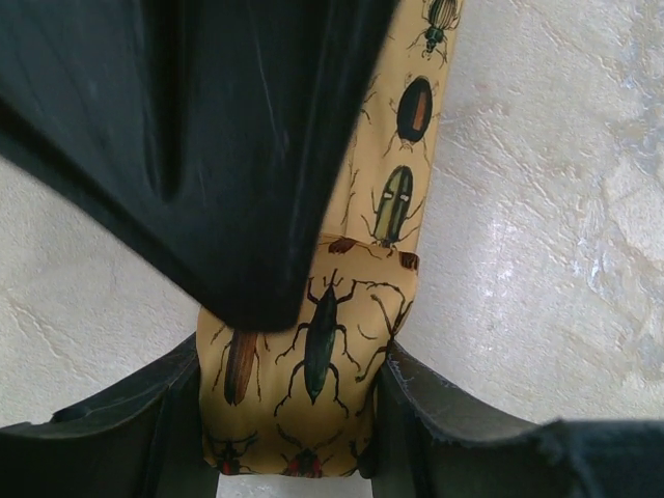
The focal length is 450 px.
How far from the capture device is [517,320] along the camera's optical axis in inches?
6.24

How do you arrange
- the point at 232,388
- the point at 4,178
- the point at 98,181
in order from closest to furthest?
the point at 98,181 → the point at 232,388 → the point at 4,178

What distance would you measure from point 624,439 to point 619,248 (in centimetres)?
15.3

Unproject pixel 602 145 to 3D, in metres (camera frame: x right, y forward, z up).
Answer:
(0.098, 0.164, 0.037)

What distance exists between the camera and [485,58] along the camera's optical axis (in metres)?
0.166

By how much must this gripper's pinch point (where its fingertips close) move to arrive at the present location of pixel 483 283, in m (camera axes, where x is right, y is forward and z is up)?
(0.065, 0.011, 0.013)

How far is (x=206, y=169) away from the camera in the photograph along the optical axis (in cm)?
6.3

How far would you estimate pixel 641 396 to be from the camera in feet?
0.517

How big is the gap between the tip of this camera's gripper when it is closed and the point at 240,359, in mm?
48

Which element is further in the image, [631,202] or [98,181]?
[631,202]

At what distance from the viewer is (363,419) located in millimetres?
104

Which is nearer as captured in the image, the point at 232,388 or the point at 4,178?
the point at 232,388

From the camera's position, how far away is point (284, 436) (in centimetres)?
10.1

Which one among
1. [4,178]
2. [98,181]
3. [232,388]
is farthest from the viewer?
[4,178]

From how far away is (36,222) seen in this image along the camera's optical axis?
0.156 m

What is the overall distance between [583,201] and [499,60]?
2.35 inches

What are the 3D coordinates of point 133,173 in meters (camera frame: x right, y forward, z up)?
(-0.028, 0.062, 0.011)

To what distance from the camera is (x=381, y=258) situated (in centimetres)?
11.2

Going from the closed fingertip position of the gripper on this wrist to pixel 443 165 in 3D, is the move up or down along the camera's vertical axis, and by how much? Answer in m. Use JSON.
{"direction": "up", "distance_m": 0.055}

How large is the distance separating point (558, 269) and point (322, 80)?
13.6cm

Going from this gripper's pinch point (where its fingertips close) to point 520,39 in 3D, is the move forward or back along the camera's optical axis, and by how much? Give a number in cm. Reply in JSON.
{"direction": "forward", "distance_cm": 1.9}

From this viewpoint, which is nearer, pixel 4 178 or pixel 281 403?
pixel 281 403

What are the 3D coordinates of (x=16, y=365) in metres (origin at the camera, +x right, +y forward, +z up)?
(-0.111, 0.152, -0.041)

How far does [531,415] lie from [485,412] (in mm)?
98

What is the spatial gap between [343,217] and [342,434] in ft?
0.173

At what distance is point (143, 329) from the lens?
0.507ft

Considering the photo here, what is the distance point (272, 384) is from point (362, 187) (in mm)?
55
